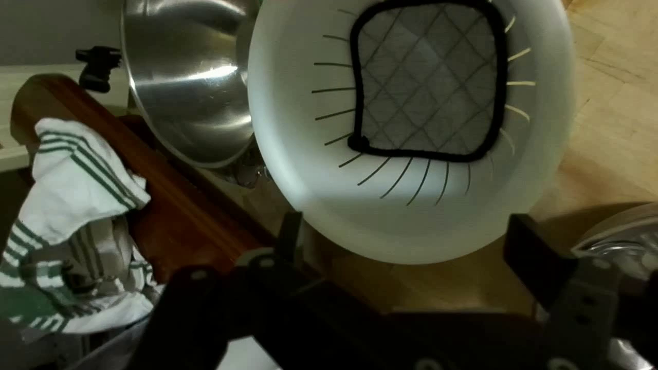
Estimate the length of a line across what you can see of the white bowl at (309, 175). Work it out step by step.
True span ≈ 25.3 cm
Edges: (254, 132), (570, 132)
Span in the image = 570 − 254 = 316 px
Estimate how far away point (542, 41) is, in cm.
21.5
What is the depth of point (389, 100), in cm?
41.0
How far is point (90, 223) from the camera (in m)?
0.486
